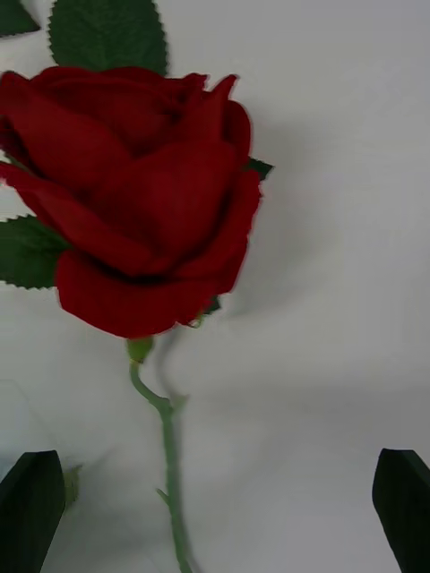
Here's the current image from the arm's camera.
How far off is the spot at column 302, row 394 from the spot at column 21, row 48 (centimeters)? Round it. 20 cm
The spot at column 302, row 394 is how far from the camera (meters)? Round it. 0.17 m
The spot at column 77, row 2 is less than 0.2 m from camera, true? yep
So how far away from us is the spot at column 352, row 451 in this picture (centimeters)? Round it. 18 cm
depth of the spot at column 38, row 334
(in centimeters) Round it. 18 cm
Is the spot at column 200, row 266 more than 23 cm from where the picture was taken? nope
